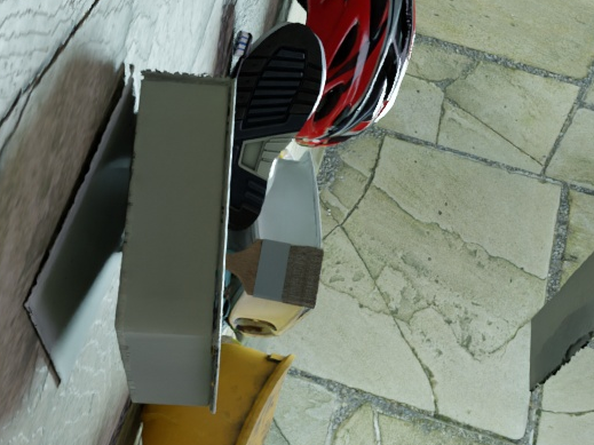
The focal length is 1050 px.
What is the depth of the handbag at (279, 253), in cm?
122.2
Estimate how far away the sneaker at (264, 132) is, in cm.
108.3
